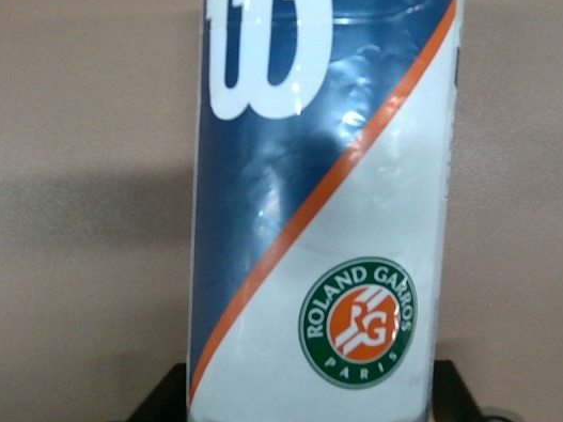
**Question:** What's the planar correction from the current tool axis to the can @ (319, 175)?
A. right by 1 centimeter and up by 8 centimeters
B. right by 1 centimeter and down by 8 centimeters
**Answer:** A

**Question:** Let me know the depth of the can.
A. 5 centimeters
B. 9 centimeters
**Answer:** B

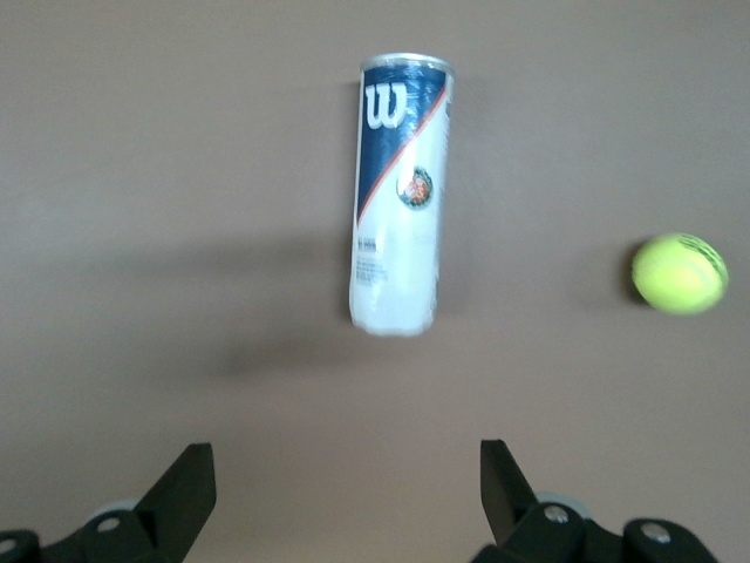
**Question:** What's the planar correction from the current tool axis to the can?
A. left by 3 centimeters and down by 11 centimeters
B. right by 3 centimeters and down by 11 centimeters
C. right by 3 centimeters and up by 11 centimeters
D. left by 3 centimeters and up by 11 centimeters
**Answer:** C

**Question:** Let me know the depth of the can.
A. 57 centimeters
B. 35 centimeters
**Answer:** B

